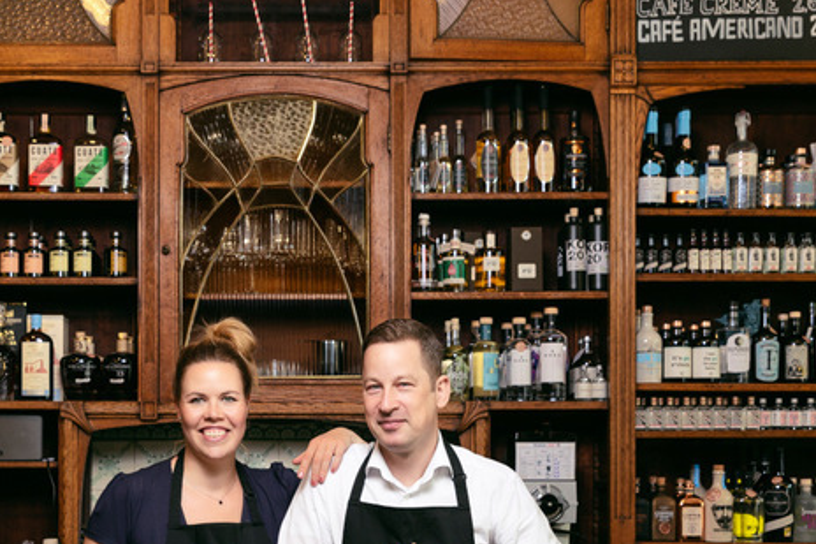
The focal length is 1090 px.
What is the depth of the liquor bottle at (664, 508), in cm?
357.2
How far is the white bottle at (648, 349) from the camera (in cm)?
358.2
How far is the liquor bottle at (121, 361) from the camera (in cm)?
353.7
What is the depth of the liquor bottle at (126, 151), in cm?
359.2
